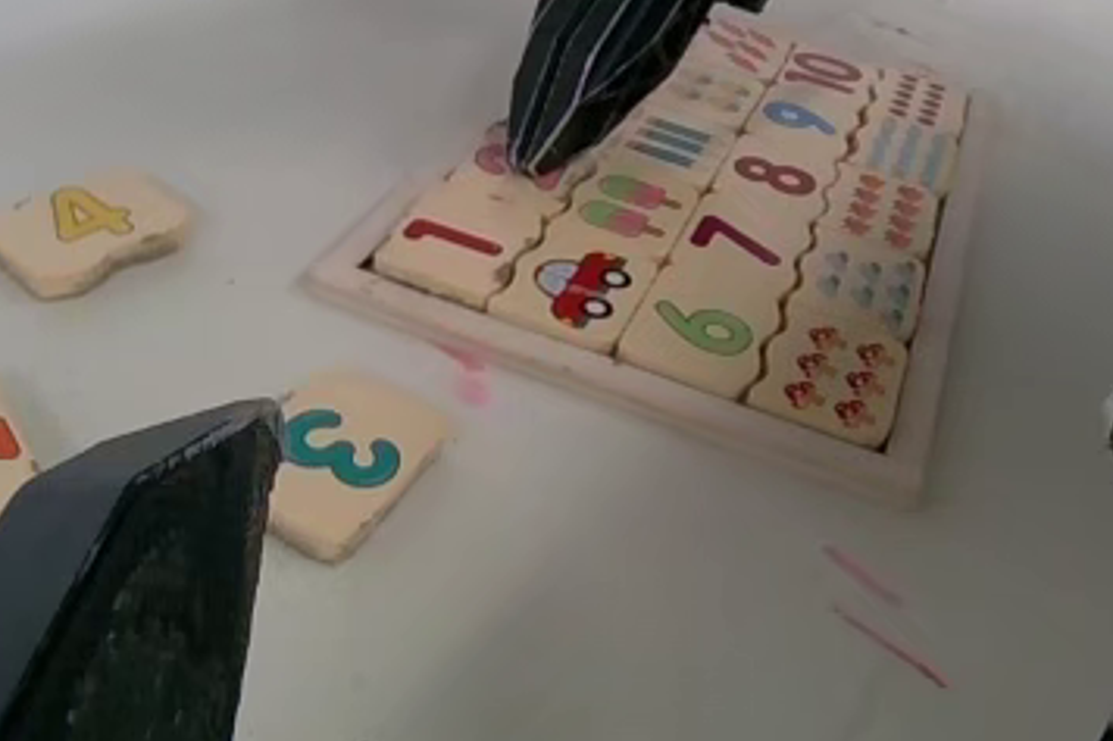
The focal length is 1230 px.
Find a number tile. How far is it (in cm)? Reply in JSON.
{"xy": [67, 239], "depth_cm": 24.5}
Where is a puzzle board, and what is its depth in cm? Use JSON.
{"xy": [742, 276], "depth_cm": 27.4}
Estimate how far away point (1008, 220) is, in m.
0.33
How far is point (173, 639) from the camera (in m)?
0.08
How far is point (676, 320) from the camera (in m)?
0.26
